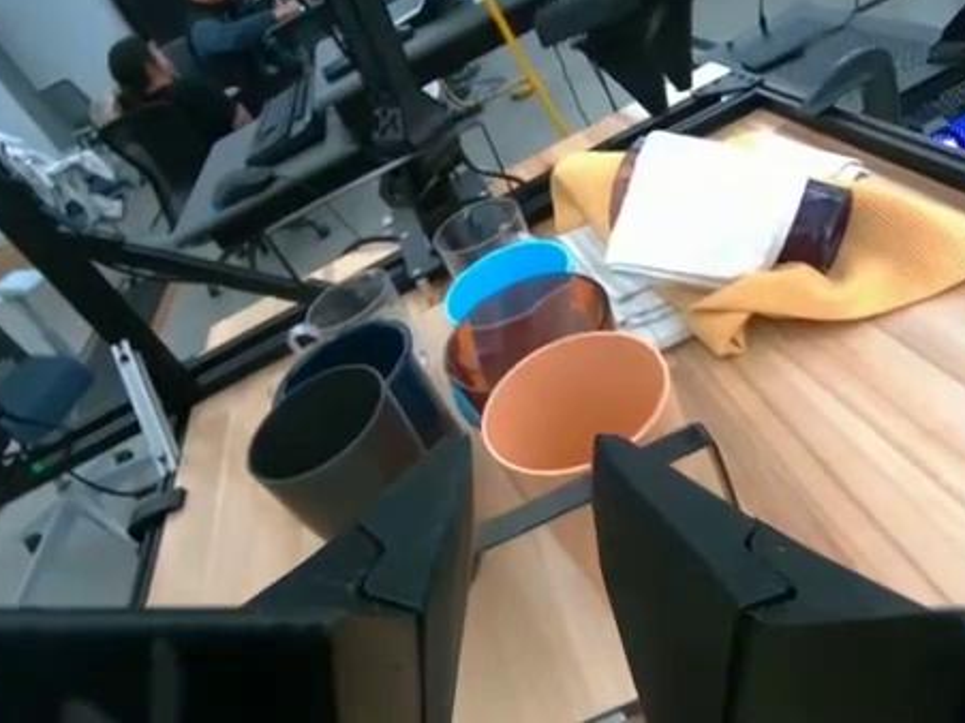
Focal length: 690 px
Left or right: which way must the jaws travel to line up with the orange cup at (583, 390)?
Right, I think.
Left or right: which way must the jaws travel to line up with the tall black cup at (341, 473)?
Left, I think.
remaining gripper advance to the tall black cup at (341, 473) (millimeters)?
171 mm along the approach axis.
How far is the tall black cup at (341, 473) from the tool's pointing line, up or down, in the wrist camera image (millimeters)?
107 mm down in the wrist view.
Would moving the gripper 400 mm in its pointing direction leave it still before the orange cup at (583, 390)? (yes/no)
no
